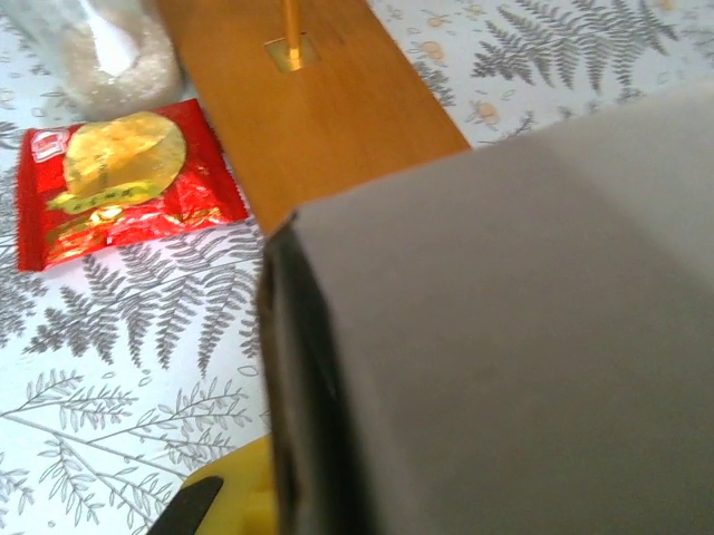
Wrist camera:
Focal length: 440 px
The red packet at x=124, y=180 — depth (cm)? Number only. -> 21.3
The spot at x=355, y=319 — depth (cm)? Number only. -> 9.8
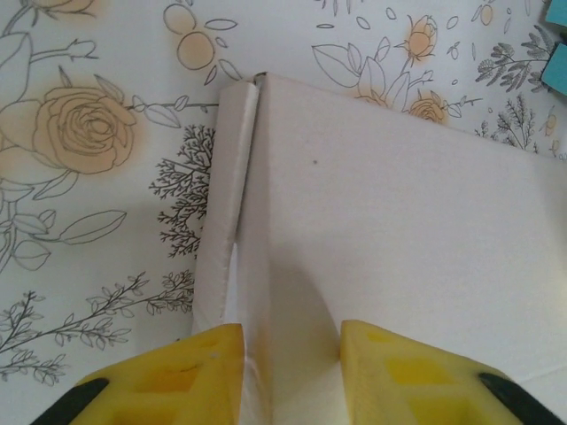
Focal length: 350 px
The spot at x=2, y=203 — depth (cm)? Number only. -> 9.9
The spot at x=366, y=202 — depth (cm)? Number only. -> 10.7
